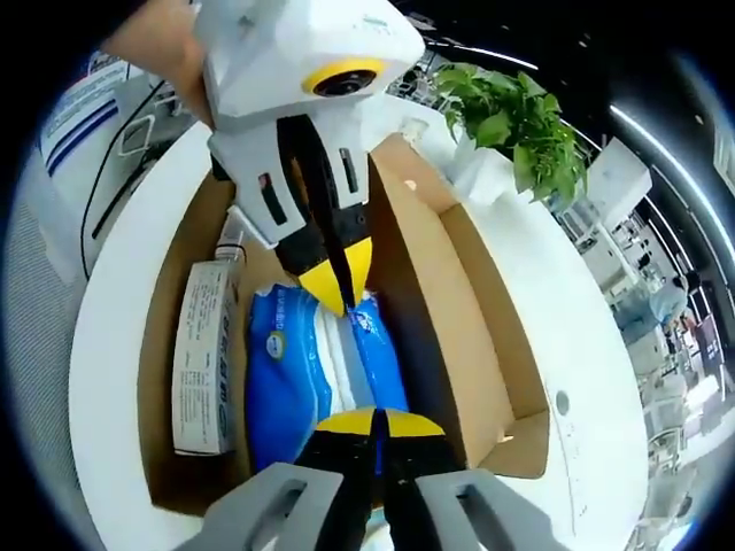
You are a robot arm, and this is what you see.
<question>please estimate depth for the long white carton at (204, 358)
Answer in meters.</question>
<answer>0.10 m</answer>
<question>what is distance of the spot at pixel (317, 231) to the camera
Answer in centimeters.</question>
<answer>12 cm</answer>
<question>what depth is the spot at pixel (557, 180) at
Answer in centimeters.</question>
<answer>32 cm</answer>
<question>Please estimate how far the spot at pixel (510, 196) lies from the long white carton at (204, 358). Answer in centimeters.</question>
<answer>79 cm</answer>
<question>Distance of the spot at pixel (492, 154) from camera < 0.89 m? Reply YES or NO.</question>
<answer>YES</answer>
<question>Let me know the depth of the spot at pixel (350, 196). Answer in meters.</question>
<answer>0.13 m</answer>
